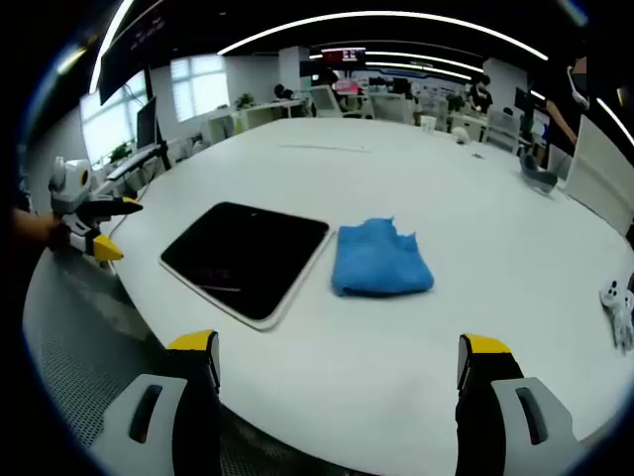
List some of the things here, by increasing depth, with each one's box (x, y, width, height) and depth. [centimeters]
blue cloth: [332, 218, 102, 78]; 20.7 cm
black tablet: [160, 202, 169, 119]; 23.7 cm
white office chair: [420, 115, 17, 18]; 74.0 cm
black computer monitor: [392, 77, 19, 17]; 176.9 cm
white office chair: [370, 93, 41, 31]; 178.9 cm
white office chair: [309, 85, 50, 33]; 187.0 cm
white office chair: [419, 95, 30, 37]; 212.9 cm
green potted plant: [447, 94, 19, 18]; 220.1 cm
green potted plant: [235, 93, 21, 17]; 349.1 cm

